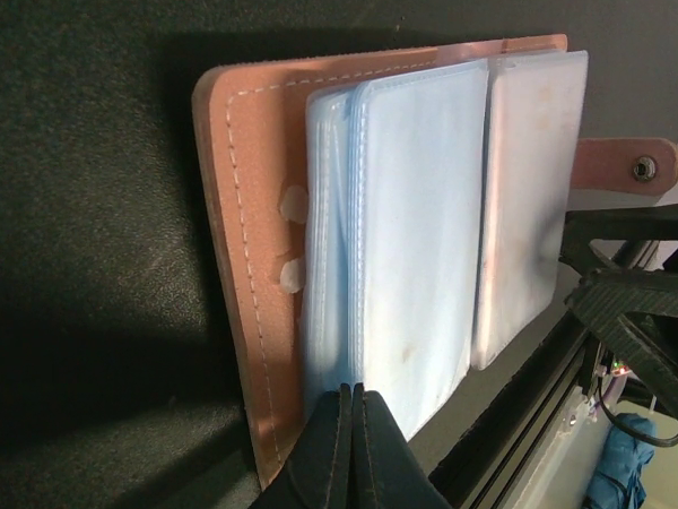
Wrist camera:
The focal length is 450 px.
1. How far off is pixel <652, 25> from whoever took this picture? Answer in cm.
28.1 cm
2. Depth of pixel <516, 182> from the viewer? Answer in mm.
127 mm
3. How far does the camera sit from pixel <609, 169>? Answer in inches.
6.7 in
